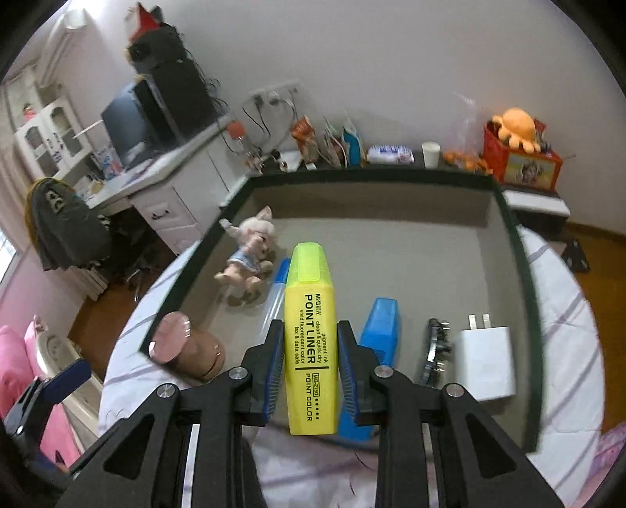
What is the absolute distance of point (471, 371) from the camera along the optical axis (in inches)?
4.48

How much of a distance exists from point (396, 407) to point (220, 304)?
0.205 m

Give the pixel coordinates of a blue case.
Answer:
(377, 332)

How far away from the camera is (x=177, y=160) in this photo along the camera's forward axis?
711 mm

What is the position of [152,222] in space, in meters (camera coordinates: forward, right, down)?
(0.872, -0.674, -0.197)

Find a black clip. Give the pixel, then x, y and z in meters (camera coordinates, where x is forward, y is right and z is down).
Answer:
(434, 351), at (0.139, 0.084, 0.056)

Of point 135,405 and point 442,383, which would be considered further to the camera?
point 135,405

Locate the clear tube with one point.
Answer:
[276,301]

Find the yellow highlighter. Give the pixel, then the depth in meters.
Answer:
[310,312], 0.117 meters

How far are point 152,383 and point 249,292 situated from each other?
0.483 feet

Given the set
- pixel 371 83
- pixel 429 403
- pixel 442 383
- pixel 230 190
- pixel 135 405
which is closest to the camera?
pixel 429 403

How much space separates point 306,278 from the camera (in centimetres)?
12.6

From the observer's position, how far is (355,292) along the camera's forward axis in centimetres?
20.1

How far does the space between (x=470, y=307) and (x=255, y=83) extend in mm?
1128

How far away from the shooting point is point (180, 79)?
2.123 ft

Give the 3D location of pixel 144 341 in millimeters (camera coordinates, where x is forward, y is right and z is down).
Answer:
(158, -135, 60)

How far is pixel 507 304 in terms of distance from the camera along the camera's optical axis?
5.28 inches

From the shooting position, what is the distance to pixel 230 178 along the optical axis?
3.288 ft

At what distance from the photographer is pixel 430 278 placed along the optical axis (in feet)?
0.619

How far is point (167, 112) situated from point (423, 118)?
0.999 metres

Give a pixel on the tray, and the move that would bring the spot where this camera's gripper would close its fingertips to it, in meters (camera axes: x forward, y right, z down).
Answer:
(513, 250), offset (0.006, 0.155, -0.050)

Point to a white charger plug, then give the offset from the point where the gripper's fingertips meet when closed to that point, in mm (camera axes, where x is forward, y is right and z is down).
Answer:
(485, 359), offset (-15, 111, 21)

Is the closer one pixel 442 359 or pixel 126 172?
pixel 442 359
